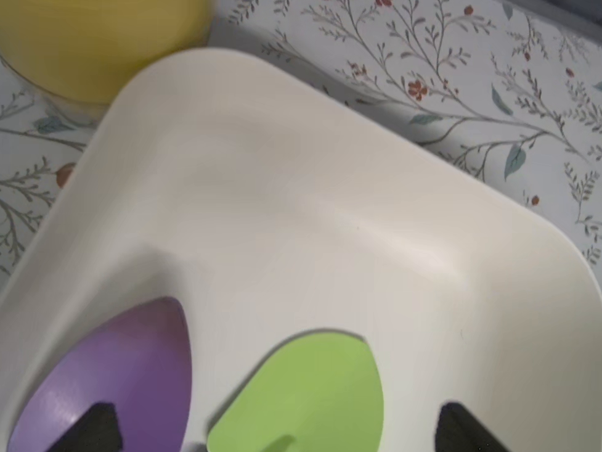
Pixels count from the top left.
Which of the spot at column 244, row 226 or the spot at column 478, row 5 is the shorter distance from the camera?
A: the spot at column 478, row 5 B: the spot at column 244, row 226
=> B: the spot at column 244, row 226
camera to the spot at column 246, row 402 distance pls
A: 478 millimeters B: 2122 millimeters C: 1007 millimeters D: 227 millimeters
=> D: 227 millimeters
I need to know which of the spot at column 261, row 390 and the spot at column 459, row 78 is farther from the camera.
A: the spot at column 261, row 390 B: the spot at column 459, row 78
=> B: the spot at column 459, row 78
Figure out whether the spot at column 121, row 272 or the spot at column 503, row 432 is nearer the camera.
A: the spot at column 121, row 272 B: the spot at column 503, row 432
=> A: the spot at column 121, row 272
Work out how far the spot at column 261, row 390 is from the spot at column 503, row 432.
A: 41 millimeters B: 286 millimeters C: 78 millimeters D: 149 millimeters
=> D: 149 millimeters
